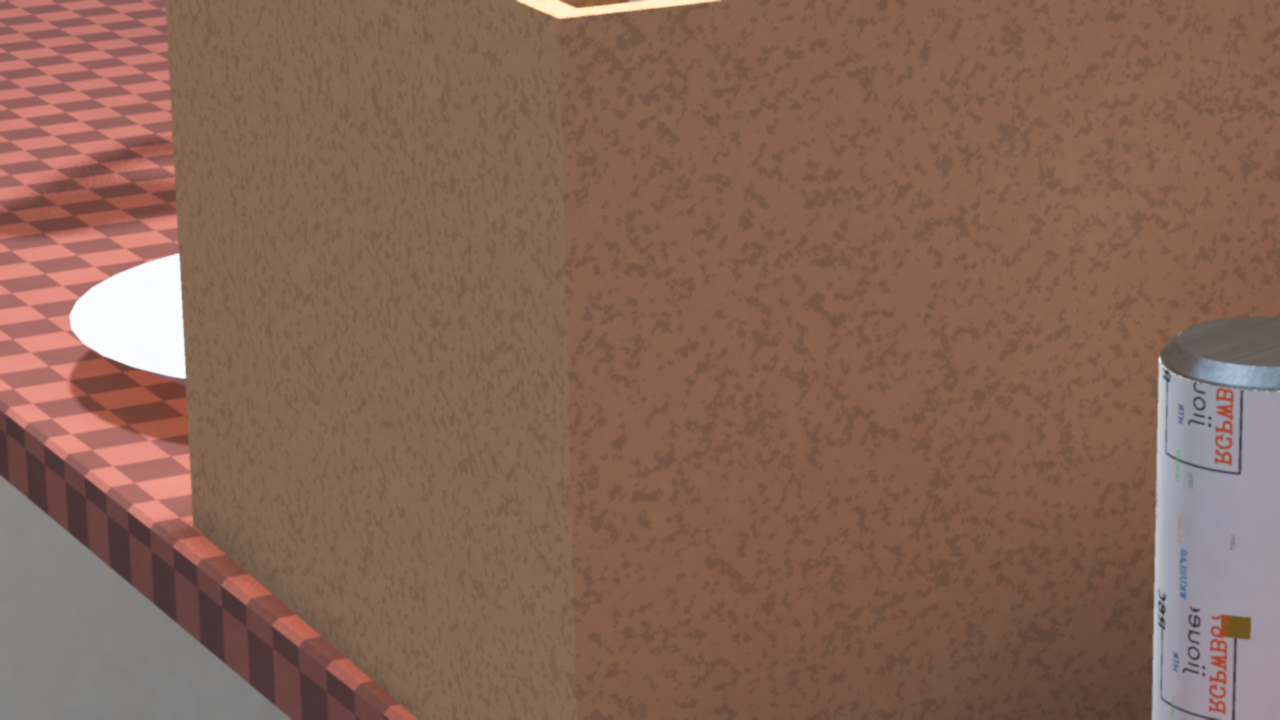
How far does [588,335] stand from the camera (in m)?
0.989

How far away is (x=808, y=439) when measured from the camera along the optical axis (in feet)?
3.360

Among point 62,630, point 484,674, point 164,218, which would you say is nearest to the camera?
point 484,674

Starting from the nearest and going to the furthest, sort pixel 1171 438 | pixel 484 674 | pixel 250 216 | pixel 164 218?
pixel 1171 438 < pixel 484 674 < pixel 250 216 < pixel 164 218

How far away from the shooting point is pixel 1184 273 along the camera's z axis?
1.062 meters

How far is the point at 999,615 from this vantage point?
3.491ft

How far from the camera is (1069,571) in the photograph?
1.070m

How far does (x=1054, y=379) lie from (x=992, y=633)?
0.071 meters

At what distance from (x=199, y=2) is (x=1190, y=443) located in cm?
37.4

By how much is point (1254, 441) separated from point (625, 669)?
0.171 m

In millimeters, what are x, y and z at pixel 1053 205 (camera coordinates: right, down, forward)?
(108, -40, 1039)

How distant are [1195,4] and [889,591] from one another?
0.173 metres

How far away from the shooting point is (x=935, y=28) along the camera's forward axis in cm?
101.0

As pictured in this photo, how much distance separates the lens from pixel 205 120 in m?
1.218

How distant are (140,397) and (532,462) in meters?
0.434

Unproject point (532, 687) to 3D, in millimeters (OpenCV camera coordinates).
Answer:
(-28, 85, 1040)

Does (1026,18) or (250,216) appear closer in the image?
(1026,18)

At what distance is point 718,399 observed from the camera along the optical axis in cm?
101.0

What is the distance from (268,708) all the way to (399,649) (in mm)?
1431

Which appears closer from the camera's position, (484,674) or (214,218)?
(484,674)

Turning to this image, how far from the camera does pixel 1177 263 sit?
106.0 centimetres

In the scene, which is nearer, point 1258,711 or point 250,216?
point 1258,711

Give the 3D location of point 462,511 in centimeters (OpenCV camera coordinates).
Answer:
(-4.8, 4.1, 106.8)
